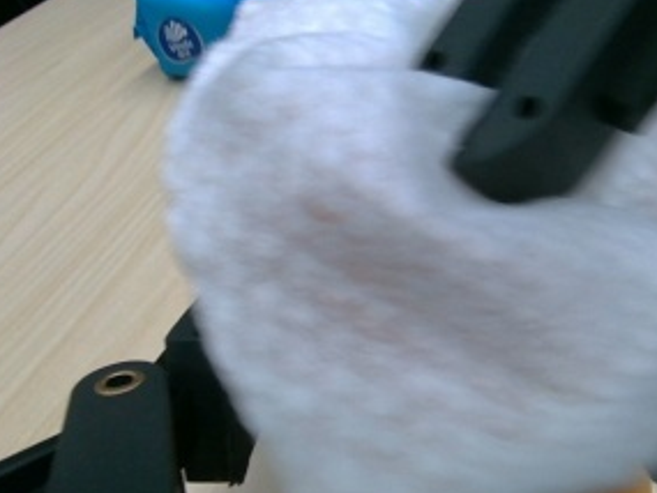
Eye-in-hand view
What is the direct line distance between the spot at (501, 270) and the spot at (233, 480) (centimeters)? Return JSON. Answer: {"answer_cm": 7.7}
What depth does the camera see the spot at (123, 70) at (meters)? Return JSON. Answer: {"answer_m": 0.383}
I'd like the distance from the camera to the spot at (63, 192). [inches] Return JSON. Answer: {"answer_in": 11.5}
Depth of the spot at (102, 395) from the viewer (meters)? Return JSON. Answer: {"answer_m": 0.084}
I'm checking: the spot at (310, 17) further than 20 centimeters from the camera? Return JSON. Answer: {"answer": false}
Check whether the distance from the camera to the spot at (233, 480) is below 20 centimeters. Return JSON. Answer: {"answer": true}
